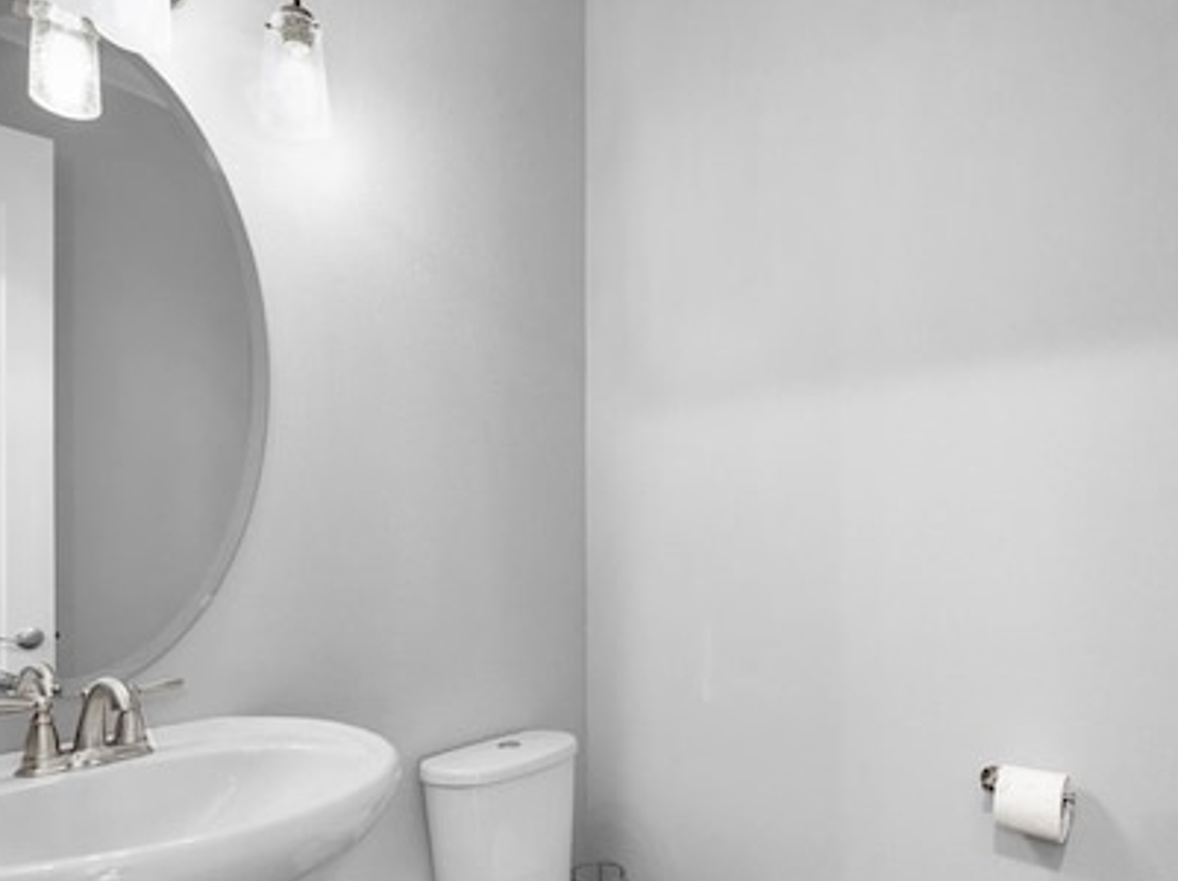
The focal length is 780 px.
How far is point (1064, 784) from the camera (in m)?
1.386
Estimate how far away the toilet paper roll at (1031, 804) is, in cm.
131.3
